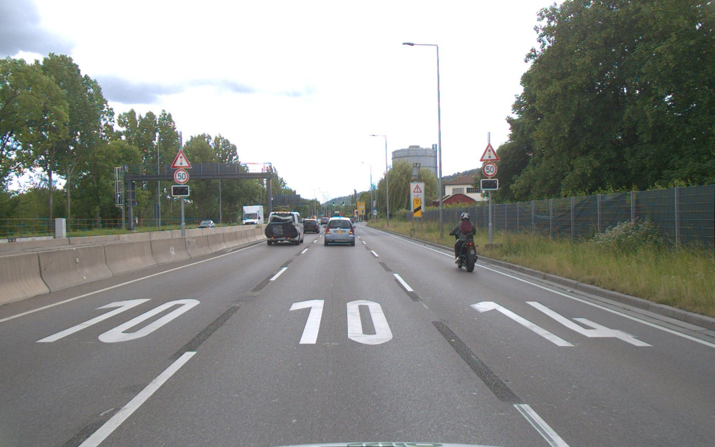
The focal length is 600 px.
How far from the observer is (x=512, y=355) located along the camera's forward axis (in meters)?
6.83

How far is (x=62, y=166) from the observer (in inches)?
2365

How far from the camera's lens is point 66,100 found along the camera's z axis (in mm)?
56730

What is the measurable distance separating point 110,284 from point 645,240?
14.2m

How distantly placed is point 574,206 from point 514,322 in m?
15.9

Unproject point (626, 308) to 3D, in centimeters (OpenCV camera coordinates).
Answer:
(457, 146, 1044)

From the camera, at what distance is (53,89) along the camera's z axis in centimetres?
5062

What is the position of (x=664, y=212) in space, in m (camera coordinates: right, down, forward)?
(8.45, -0.20, 16.85)

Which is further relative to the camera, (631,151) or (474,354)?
(631,151)

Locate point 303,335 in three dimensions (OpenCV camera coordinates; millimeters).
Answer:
(-775, 1433, 7821)

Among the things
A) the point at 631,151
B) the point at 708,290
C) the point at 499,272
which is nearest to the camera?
the point at 708,290

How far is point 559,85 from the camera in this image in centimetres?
3081

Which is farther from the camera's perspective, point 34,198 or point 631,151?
point 34,198

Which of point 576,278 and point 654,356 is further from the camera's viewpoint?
point 576,278

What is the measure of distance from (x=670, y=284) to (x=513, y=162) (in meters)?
35.8

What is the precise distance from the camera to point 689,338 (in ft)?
25.8

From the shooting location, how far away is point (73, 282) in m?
13.2

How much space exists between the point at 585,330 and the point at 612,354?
4.94ft

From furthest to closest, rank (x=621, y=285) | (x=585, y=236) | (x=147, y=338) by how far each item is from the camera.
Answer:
(x=585, y=236), (x=621, y=285), (x=147, y=338)

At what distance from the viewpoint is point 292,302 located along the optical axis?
11.0 m

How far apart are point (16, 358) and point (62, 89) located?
199 feet

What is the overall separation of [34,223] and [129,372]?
64294 millimetres

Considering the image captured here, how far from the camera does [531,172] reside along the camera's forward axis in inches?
1335
